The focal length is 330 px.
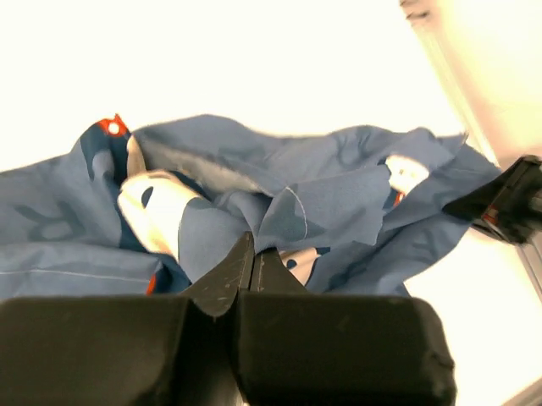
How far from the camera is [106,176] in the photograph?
345 millimetres

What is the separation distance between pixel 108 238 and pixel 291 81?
13.31 inches

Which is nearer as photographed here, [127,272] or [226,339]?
[226,339]

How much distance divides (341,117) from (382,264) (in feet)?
0.758

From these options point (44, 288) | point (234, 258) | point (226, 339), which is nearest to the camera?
point (226, 339)

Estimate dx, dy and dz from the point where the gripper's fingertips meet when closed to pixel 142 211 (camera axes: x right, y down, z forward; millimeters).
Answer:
(-114, -11, 161)

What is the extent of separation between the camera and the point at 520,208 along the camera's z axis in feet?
1.270

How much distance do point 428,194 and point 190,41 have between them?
15.98 inches

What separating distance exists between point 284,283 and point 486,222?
1.361 ft

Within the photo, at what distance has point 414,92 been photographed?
0.558 meters

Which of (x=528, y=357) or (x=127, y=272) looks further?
(x=528, y=357)

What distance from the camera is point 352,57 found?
1.782 feet

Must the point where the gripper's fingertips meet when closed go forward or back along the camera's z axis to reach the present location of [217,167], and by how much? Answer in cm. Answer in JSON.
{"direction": "forward", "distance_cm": 24.1}

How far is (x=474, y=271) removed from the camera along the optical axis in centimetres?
50.4

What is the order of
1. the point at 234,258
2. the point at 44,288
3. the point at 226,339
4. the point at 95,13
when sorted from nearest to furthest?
the point at 226,339, the point at 234,258, the point at 44,288, the point at 95,13

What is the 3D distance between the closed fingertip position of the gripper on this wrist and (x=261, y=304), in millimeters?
116

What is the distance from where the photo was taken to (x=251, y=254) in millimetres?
117

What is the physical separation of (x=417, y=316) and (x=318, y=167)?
15.44 inches

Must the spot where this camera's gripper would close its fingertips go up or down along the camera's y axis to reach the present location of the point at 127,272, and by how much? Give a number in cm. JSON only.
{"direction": "down", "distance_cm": 5.0}

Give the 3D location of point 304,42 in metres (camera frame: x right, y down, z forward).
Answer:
(0.053, -0.260, 0.526)

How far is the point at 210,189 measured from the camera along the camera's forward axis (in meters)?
0.387

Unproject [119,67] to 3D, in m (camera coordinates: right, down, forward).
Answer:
(-0.201, -0.185, 0.439)

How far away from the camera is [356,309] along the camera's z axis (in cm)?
3.3

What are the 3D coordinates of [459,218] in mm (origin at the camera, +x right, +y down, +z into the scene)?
(258, 17, 452)

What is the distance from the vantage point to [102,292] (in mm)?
327

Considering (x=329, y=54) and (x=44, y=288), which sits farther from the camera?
(x=329, y=54)

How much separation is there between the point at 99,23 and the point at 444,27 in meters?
0.600
